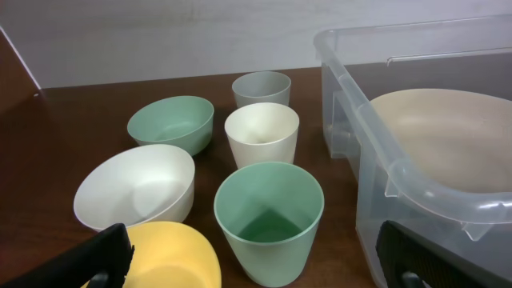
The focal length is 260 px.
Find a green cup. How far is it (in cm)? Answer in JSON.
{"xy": [269, 197], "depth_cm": 23.2}
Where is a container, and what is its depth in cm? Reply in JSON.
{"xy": [445, 54], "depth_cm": 31.8}
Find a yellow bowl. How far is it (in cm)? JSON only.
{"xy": [174, 262], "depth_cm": 23.3}
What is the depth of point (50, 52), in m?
0.58
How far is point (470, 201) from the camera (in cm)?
10.7
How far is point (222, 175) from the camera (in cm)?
32.9
